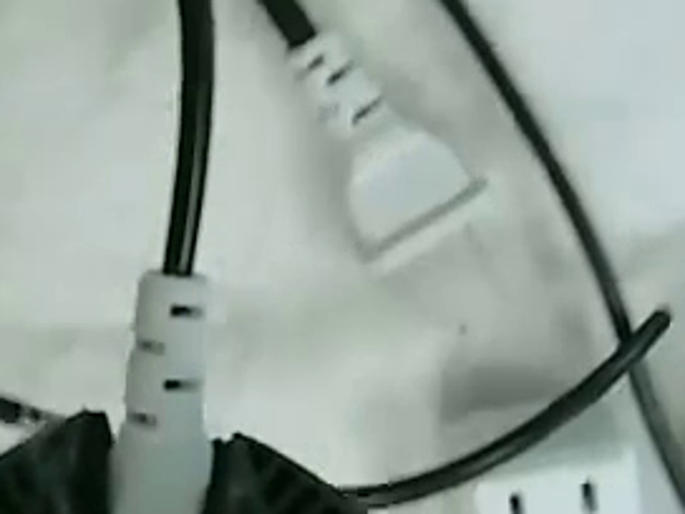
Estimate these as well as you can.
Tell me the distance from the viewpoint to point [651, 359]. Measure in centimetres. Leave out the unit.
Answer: 21.1
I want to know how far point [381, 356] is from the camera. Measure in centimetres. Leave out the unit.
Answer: 20.3
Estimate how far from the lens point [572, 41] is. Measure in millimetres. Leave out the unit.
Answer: 191
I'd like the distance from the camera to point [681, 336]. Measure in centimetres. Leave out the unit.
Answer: 21.0
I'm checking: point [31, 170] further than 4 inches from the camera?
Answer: Yes.
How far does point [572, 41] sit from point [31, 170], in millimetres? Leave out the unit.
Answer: 90
